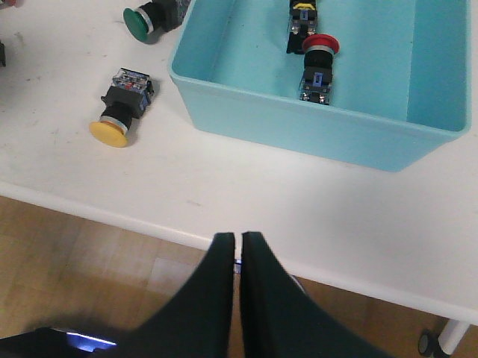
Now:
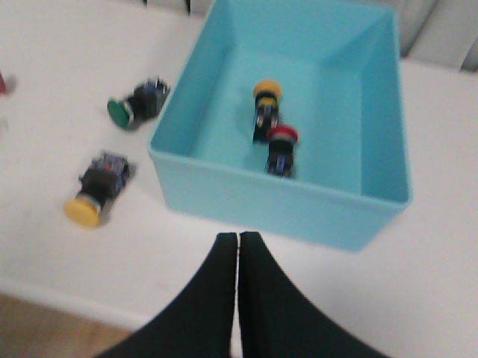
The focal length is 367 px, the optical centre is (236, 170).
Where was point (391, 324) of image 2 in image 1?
[424, 250]
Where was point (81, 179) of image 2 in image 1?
[104, 99]
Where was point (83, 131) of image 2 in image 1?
[102, 43]
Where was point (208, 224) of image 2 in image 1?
[237, 144]
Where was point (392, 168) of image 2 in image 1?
[447, 86]
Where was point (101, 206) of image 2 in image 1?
[128, 127]
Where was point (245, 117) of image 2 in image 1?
[278, 23]
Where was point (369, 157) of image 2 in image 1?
[419, 71]
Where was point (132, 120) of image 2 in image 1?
[152, 31]
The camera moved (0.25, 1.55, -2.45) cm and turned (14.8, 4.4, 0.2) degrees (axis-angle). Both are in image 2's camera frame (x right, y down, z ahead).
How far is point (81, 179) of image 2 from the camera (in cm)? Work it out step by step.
Match in image 1: (104, 99)
Lens distortion: small
With the camera's turn undone = (104, 99) rotated by (-14.8, -4.4, -0.2) degrees = (73, 195)
Disparity in y = 195 - 179 = 16 px
Pixels from centre = 195 - 170 = 25 px
Depth = (focal length * move down - pixels from centre * move ahead) / disparity = (367 * 1.55 - 25 * (-2.45)) / 16 = (568.85 - (-61.25)) / 16 = 630.1 / 16 = 39.4 cm
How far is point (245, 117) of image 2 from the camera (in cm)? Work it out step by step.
Match in image 1: (278, 23)
Lens distortion: small
With the camera's turn undone = (278, 23) rotated by (-14.8, -4.4, -0.2) degrees = (247, 125)
Disparity in y = 125 - 117 = 8 px, too small to triangulate
Depth by eye ≈ 50.4 cm
